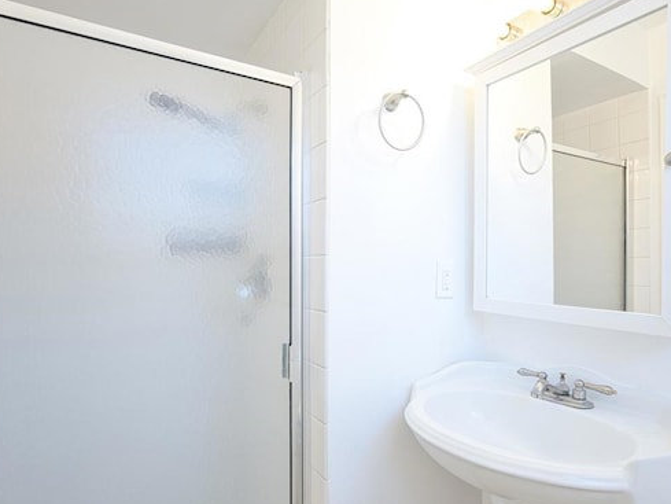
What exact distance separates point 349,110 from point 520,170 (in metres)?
0.60

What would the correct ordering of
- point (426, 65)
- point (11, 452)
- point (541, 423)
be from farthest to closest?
point (426, 65) → point (541, 423) → point (11, 452)

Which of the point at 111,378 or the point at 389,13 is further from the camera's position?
the point at 389,13

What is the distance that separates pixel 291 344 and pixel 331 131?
2.14ft

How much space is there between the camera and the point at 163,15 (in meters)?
1.75

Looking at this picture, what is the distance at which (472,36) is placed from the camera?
4.95 feet

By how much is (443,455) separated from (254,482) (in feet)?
2.00

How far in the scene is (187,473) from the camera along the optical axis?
1098 mm

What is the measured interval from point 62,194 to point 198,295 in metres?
0.39

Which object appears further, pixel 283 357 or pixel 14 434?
pixel 283 357

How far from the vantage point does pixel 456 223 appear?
4.71ft

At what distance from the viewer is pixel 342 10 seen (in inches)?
48.3

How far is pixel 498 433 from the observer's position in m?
1.19

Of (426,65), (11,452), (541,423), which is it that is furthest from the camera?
(426,65)

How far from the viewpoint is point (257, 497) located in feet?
3.90

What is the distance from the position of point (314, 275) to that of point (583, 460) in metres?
0.90

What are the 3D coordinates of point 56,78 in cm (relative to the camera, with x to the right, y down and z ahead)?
(-65, -40, 101)

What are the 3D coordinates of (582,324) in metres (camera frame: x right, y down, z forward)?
(0.69, 0.20, 1.08)

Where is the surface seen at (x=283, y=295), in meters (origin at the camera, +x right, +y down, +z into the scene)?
(-0.16, 0.14, 1.27)

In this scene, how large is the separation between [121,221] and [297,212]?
1.57 feet

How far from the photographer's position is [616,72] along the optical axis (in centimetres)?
108

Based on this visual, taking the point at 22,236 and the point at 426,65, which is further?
the point at 426,65

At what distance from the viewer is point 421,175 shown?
1361mm
